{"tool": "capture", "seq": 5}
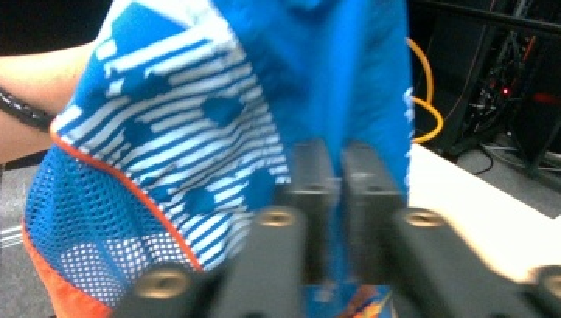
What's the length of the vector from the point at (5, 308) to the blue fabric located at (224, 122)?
1383 mm.
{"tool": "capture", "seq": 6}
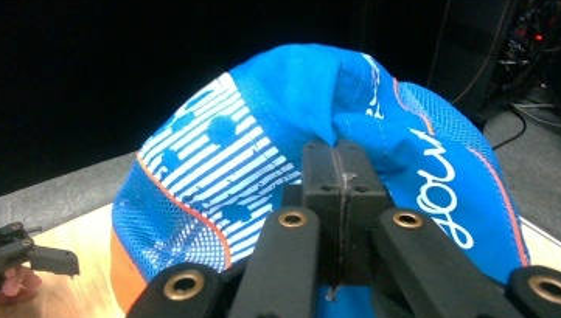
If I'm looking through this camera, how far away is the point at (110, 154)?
1266 mm.
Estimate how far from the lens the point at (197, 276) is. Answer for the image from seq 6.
62 mm.
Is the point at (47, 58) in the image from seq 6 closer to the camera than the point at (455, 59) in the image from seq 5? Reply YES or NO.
YES.
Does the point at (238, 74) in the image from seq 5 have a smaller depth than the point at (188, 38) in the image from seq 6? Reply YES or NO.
YES.
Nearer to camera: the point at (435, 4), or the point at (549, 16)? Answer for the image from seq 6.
The point at (435, 4).
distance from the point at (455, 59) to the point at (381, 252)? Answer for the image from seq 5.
1592 mm.
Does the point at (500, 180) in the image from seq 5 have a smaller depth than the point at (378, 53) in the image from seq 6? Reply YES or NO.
NO.
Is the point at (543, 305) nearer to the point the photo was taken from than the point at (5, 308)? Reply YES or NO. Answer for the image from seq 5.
YES.
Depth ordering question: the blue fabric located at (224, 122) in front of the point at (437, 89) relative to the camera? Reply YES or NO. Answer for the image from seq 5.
YES.
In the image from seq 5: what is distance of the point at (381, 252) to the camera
81 mm.
